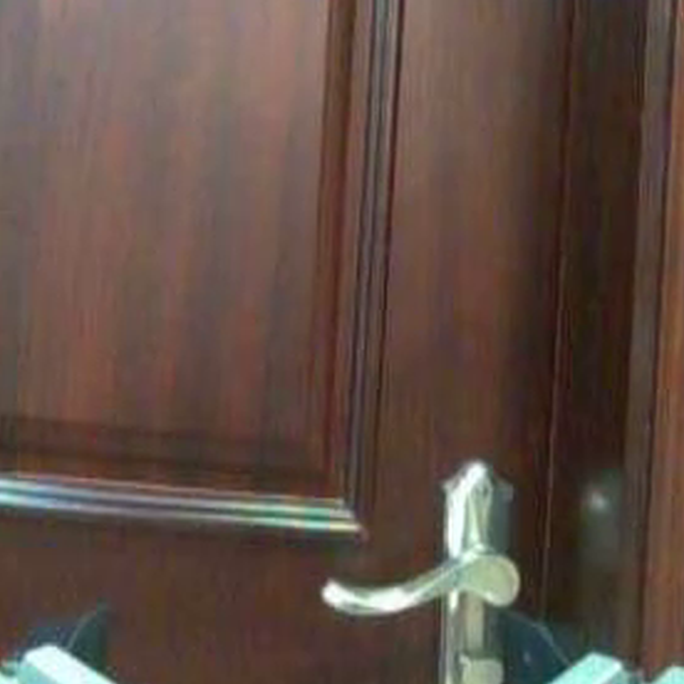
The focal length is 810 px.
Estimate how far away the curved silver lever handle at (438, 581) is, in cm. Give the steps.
Real size ≈ 12.4 cm
Opposite edges: (322, 593), (517, 574)
Size in pixels = √((517 − 322)² + (593 − 574)²) = 196 px
Distance from the camera = focal length × real size ÷ size in pixels = 810 × 12.4 ÷ 196 = 51.2 cm
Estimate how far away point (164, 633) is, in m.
0.500
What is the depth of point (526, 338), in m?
0.515
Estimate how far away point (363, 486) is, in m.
0.516
